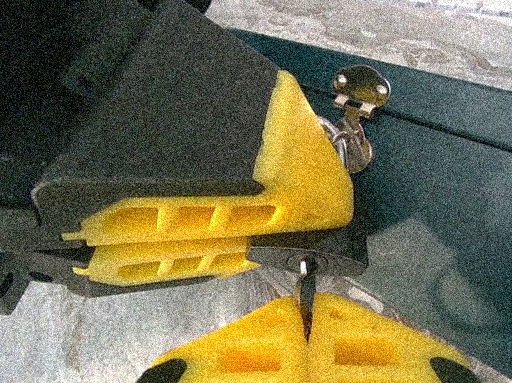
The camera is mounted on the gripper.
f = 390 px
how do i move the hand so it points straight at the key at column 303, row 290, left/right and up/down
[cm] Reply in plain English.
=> Getting the TCP in line with the key at column 303, row 290 takes 0.1 cm to the left and 0.8 cm up.
